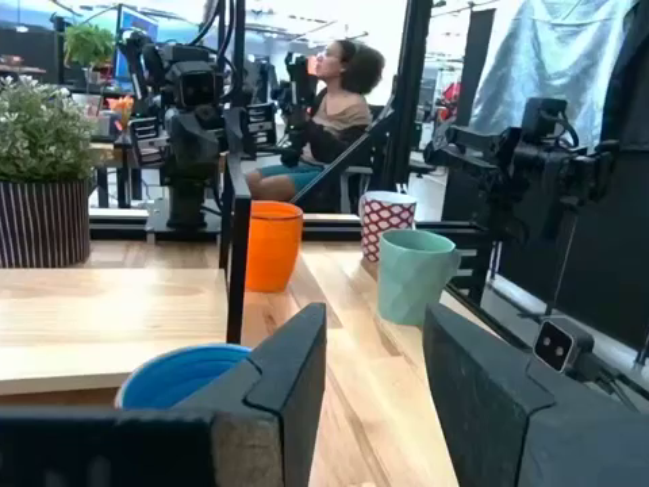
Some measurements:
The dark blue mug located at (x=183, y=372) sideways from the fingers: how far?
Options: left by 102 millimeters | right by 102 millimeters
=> left by 102 millimeters
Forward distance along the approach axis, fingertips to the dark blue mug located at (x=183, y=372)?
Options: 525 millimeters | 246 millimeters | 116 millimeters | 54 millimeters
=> 116 millimeters
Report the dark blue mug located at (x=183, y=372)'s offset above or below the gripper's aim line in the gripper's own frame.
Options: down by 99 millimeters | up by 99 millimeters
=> down by 99 millimeters
